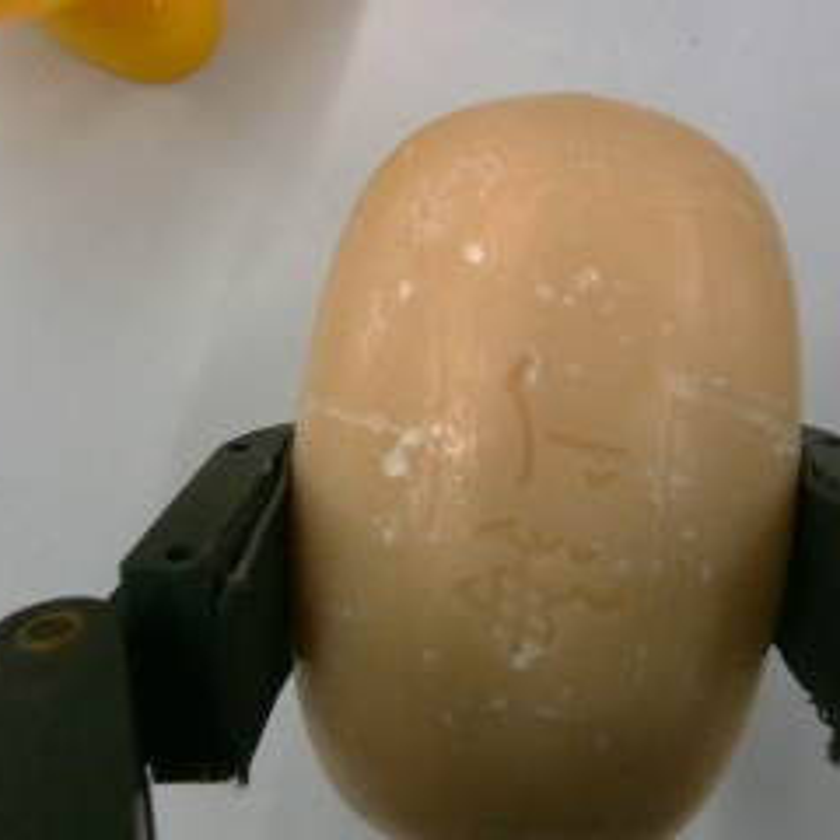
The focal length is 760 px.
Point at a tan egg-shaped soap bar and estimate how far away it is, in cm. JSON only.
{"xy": [551, 425], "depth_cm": 7.3}
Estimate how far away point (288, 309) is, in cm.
14.6
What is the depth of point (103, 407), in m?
0.144
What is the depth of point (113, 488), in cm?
14.3
